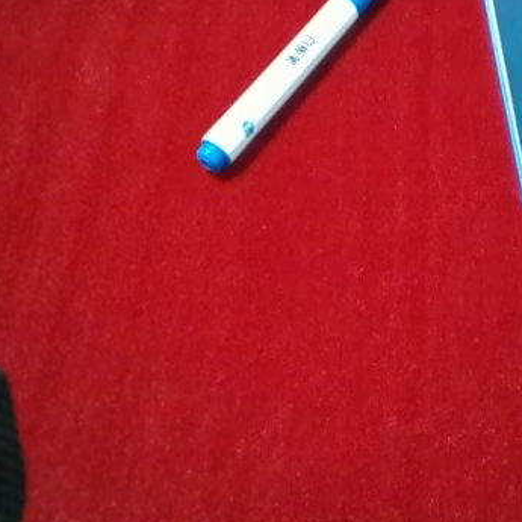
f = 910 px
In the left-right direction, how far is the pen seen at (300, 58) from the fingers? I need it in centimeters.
left 3.0 centimeters
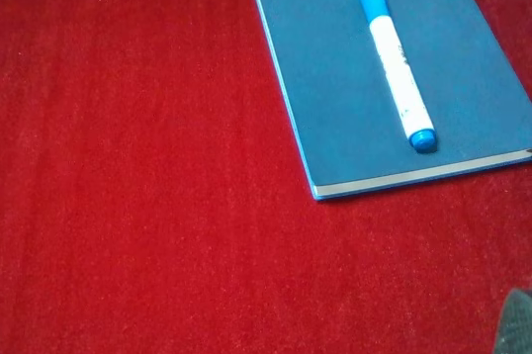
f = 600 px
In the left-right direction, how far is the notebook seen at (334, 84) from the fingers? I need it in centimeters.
right 7.6 centimeters
